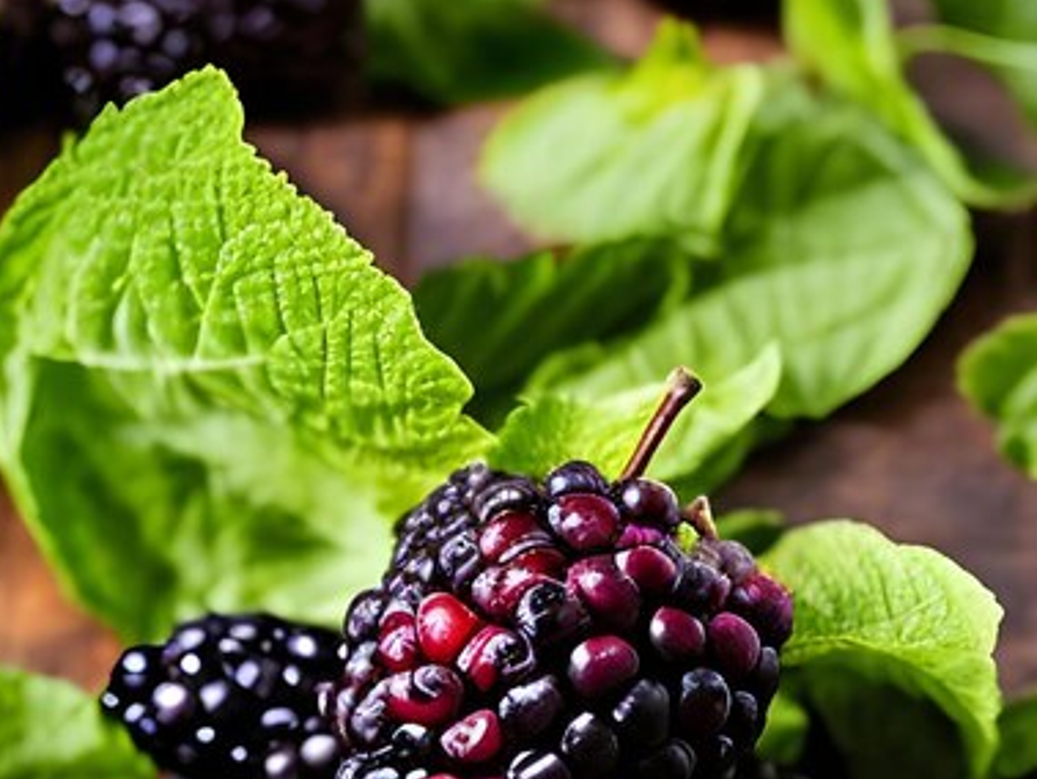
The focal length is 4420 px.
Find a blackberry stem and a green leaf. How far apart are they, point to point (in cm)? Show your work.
Blackberry stem: at (662, 421), depth ≈ 24.5 cm
Green leaf: at (201, 374), depth ≈ 26.3 cm
Offset across the image ≈ 2.7 cm
Depth offset = 26.3 − 24.5 = 1.8 cm
Distance = √(offset across the image² + depth offset²) = √(2.7² + 1.8²) = 3.2 cm
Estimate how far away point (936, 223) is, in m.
0.31
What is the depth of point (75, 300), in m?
0.27
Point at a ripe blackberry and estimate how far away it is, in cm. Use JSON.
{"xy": [544, 695], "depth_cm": 23.0}
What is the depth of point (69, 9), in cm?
31.7
